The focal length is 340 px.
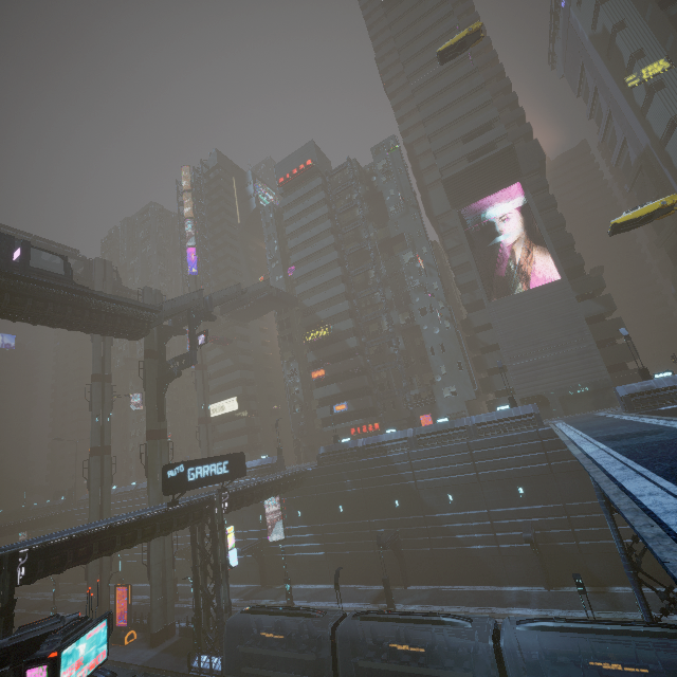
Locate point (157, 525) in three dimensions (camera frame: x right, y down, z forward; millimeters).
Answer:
(-12829, 13203, 23938)

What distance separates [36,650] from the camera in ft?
42.6

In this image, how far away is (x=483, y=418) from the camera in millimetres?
32312

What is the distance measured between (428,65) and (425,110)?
7751mm

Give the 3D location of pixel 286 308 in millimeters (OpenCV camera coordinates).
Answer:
(-9349, -5383, 60438)

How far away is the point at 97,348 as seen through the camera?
145 feet

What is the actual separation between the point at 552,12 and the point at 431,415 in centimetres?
8226

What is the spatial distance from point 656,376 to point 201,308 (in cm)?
4399

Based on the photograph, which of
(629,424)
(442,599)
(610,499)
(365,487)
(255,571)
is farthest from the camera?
(255,571)

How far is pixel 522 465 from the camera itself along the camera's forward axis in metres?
29.7

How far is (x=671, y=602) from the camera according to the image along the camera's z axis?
48.3 feet

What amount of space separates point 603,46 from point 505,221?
28922 millimetres

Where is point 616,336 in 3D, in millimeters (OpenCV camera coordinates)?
(32787, -187, 39969)

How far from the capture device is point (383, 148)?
5772 centimetres

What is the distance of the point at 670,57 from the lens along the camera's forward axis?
45.5 m

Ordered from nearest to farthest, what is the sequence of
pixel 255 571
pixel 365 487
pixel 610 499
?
pixel 610 499 < pixel 365 487 < pixel 255 571

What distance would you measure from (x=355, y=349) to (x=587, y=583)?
1349 inches

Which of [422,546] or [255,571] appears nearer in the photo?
[422,546]

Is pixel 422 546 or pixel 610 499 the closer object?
pixel 610 499

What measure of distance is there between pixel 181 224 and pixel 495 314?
227 feet

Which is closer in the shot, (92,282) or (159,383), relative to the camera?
(159,383)

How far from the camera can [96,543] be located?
67.7 feet

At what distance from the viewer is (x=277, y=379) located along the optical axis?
7288cm
